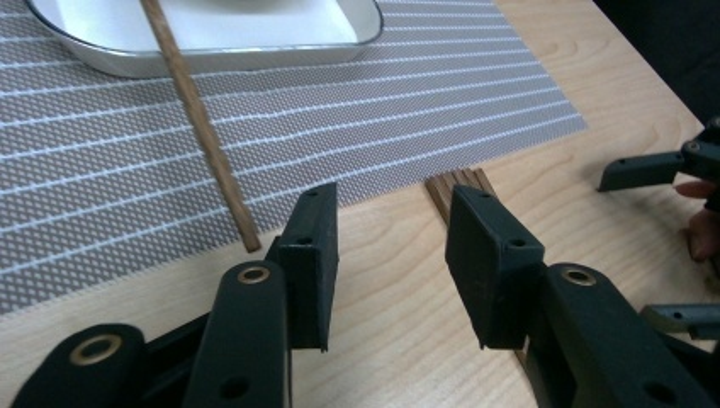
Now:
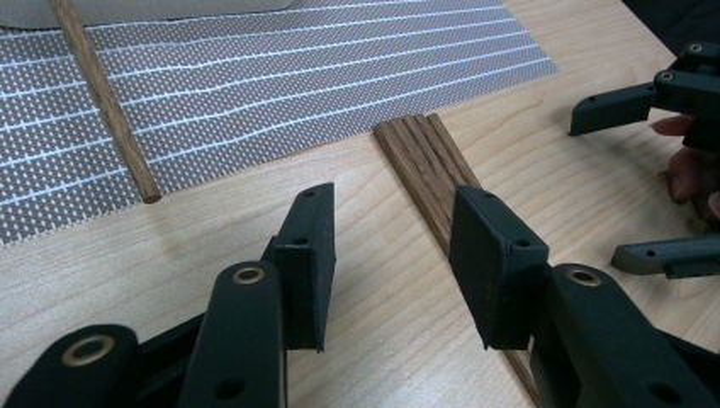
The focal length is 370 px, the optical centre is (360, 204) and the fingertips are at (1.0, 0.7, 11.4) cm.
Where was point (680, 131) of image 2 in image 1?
[702, 194]
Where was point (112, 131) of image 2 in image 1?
[216, 172]
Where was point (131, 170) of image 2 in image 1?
[231, 211]
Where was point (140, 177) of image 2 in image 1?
[238, 219]
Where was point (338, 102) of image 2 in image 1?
[394, 153]
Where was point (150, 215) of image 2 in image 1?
[235, 255]
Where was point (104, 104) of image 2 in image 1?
[207, 147]
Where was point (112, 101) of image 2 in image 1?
[214, 144]
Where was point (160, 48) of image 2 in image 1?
[242, 97]
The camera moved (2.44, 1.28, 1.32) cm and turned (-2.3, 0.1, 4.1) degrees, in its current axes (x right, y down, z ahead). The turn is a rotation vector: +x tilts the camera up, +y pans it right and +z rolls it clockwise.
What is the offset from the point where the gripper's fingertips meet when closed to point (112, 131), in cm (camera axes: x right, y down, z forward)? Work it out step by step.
Same point in image 1: (216, 172)
Lens distortion: small
With the camera's turn undone = (216, 172) rotated by (2.3, -0.1, -4.1) degrees = (212, 167)
Parallax in x = 212 - 112 = 100 px
Pixels from centre = 212 - 360 = -148 px
Depth = (focal length · move right - pixels from centre · move ahead) / parallax = (370 · 2.44 - (-148) · 1.32) / 100 = (902.8 - (-195.36)) / 100 = 1098.16 / 100 = 11.0 cm
Right of the camera = (x - centre x) · depth / focal length = (112 - 360) · 11.0 / 370 = -7.4 cm
Down from the camera = (y - centre y) · depth / focal length = (131 - 204) · 11.0 / 370 = -2.2 cm
From the fingertips = (right, down, depth) - fingertips = (-7.4, -2.2, 11.0) - (1.0, 0.7, 11.4) = (-8.4, -2.9, -0.4) cm
Between the fingers? no
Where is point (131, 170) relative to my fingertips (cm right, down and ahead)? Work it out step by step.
Same point in image 1: (231, 211)
Lens distortion: small
With the camera's turn undone = (231, 211) rotated by (2.3, -0.1, -4.1) degrees = (231, 205)
Parallax in x = 231 - 131 = 100 px
Pixels from centre = 231 - 360 = -129 px
Depth = (focal length · move right - pixels from centre · move ahead) / parallax = (370 · 2.44 - (-129) · 1.32) / 100 = (902.8 - (-170.28)) / 100 = 1073.08 / 100 = 10.7 cm
Right of the camera = (x - centre x) · depth / focal length = (131 - 360) · 10.7 / 370 = -6.6 cm
Down from the camera = (y - centre y) · depth / focal length = (170 - 204) · 10.7 / 370 = -1.0 cm
From the fingertips = (right, down, depth) - fingertips = (-6.6, -1.0, 10.7) - (1.0, 0.7, 11.4) = (-7.6, -1.7, -0.7) cm
Between the fingers? no
